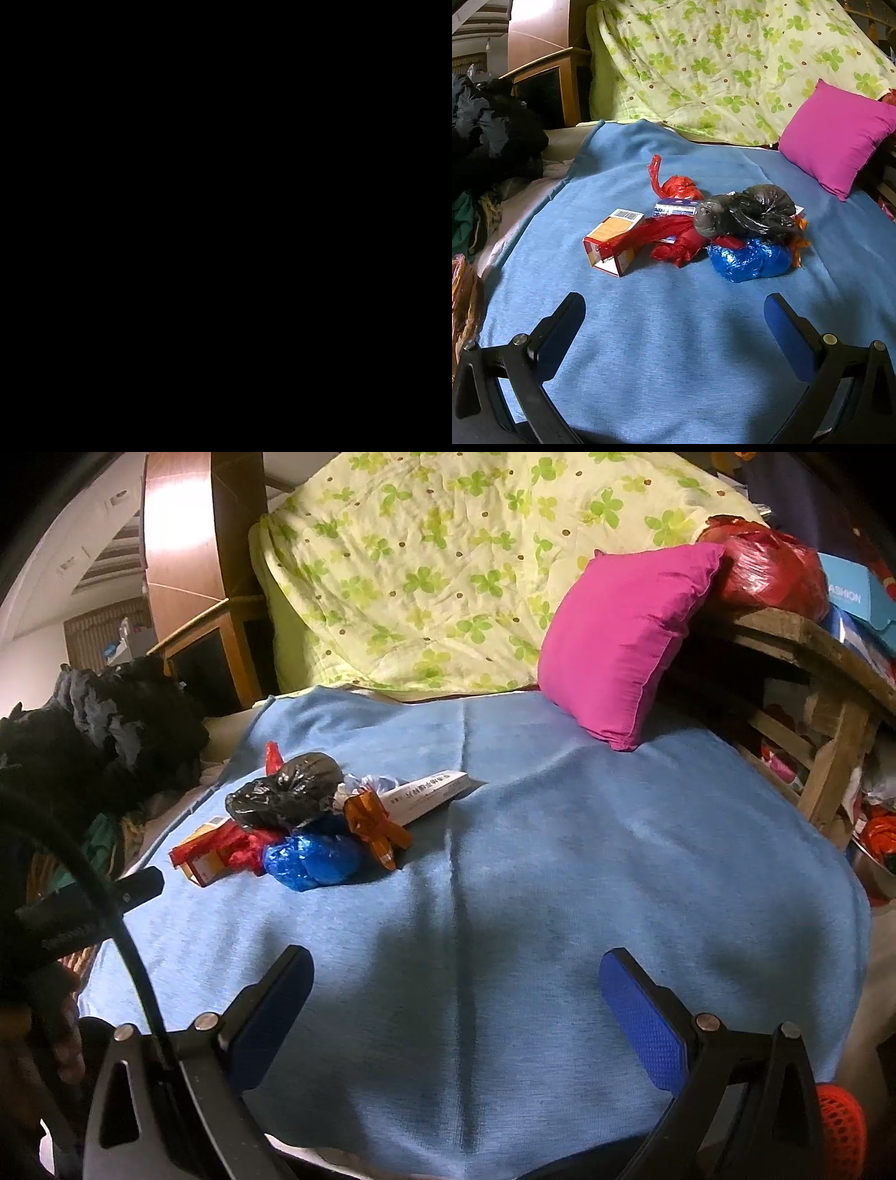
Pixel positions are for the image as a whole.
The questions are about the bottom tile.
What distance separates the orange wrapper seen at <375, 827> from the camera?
~28.3 centimetres

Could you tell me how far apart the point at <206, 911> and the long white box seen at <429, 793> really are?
~27.0 centimetres

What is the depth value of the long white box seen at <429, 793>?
~34.5 centimetres

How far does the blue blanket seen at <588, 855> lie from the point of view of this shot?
~27.9 centimetres

